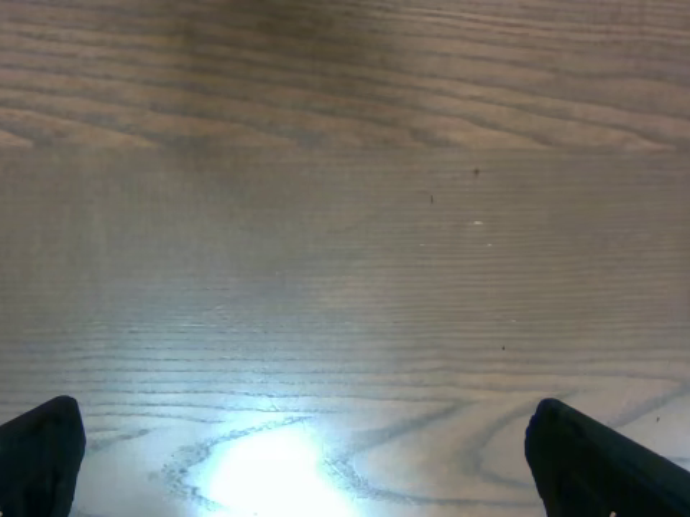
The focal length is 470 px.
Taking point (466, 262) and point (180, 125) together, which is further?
point (466, 262)

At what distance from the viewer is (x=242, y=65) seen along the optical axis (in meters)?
0.295

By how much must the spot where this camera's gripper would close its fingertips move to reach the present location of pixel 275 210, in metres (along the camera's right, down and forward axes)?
(-0.037, -0.066, 0.210)

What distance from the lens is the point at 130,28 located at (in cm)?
27.8

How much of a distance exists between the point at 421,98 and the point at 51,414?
0.978 ft

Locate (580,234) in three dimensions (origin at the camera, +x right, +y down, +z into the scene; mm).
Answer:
(171, -17, 357)

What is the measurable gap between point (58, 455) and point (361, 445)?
0.868ft

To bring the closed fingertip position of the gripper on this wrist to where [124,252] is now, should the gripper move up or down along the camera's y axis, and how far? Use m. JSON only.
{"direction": "up", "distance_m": 0.038}

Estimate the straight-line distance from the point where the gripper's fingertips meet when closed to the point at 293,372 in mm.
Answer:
223

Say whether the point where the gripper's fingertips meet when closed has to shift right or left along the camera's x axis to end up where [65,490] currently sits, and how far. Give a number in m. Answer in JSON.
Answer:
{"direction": "left", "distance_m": 0.047}

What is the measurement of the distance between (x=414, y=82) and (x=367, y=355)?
7.44 inches

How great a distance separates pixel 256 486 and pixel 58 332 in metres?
0.164

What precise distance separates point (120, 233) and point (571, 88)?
0.329 meters

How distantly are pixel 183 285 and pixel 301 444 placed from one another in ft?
0.440

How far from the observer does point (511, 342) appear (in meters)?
0.347

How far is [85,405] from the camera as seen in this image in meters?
0.282

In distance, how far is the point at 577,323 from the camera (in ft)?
1.179

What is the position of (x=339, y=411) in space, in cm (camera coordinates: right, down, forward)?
(-0.4, 10.5, 32.0)

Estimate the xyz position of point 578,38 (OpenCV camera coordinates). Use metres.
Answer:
(0.167, -0.159, 0.350)

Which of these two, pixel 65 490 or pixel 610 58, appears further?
pixel 610 58

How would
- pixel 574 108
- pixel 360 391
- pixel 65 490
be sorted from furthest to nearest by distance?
pixel 574 108 > pixel 360 391 > pixel 65 490

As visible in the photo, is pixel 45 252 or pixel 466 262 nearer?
pixel 45 252

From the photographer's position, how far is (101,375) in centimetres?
28.3

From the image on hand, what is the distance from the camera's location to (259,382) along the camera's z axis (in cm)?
30.7

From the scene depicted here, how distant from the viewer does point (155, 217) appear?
0.942 ft

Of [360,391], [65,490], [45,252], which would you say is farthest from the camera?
[360,391]

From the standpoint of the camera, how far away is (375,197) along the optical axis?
12.59 inches
